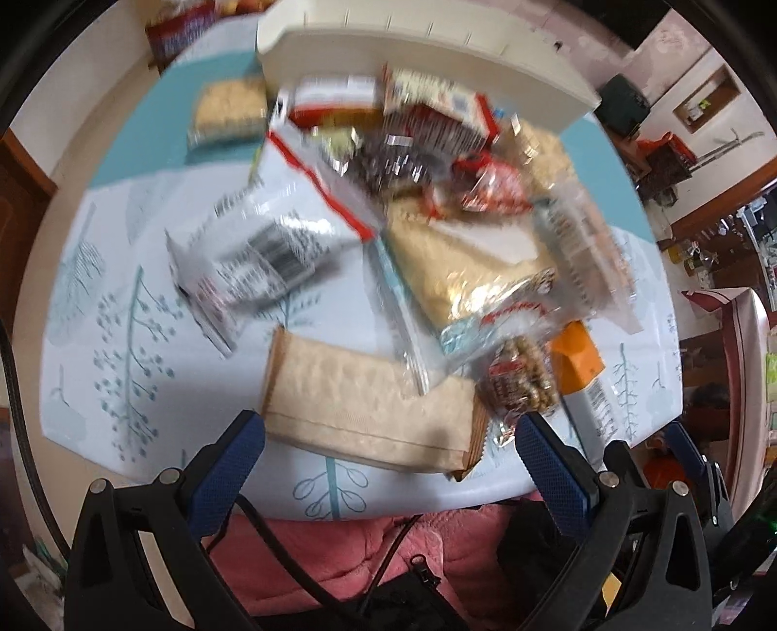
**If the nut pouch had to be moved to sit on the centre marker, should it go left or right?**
Left

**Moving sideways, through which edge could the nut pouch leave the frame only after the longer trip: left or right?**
Left

